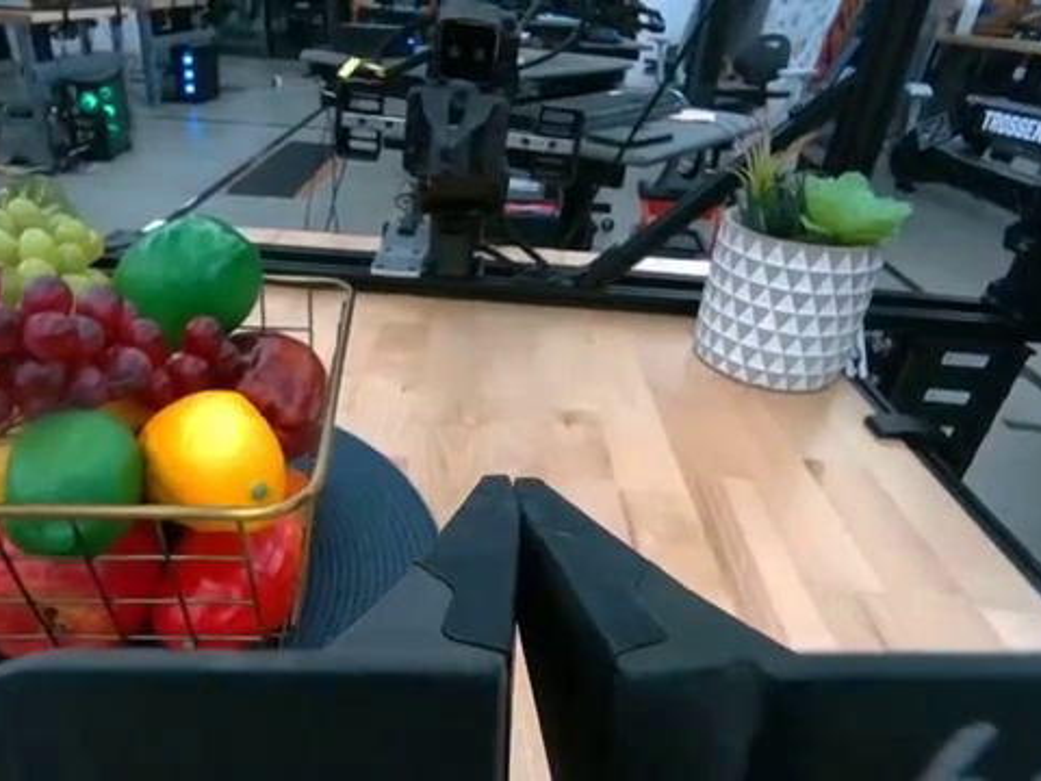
Input: Would a gripper entering from the left border of the photo reach the white pot at (790, 289) sooner than one entering from the right border?
Output: no
Input: Suppose the image is cut in two down the middle and only the right piece is saved. Is the part of the basket at (76, 606) in the saved piece?
Output: no
